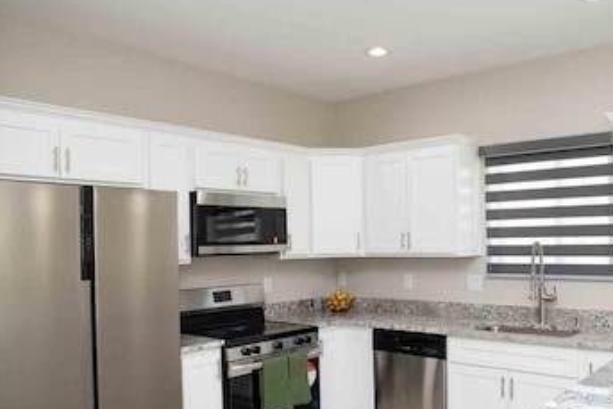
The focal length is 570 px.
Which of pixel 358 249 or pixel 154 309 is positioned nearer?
pixel 154 309

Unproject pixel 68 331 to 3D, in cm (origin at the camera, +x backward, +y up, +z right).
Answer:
(-276, -59, -107)

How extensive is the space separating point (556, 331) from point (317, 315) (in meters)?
1.93

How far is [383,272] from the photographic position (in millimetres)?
4738

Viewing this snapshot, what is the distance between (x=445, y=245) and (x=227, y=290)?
1.62 m

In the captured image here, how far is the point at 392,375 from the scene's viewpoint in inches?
153

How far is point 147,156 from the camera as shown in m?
3.60

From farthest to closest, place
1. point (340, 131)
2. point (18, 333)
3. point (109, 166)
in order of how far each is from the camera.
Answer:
1. point (340, 131)
2. point (109, 166)
3. point (18, 333)

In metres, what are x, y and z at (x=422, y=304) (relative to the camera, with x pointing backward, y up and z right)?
(-4.41, -0.80, 0.94)

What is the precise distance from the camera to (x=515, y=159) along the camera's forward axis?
3.98 m

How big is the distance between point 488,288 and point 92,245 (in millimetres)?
2642

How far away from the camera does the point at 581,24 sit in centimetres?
323

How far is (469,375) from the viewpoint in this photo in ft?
11.4

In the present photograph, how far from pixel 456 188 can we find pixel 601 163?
98 cm

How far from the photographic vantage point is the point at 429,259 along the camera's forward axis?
14.4 ft

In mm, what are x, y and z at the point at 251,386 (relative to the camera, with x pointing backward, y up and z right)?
(-3548, -1143, -333)

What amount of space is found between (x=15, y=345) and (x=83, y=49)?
1947mm

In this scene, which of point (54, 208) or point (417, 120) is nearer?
point (54, 208)

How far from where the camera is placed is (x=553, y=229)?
12.3ft

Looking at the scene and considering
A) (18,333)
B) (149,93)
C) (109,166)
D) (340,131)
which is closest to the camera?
(18,333)

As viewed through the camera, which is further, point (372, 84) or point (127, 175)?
point (372, 84)

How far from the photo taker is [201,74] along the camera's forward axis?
4.37m

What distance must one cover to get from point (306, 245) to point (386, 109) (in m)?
1.38
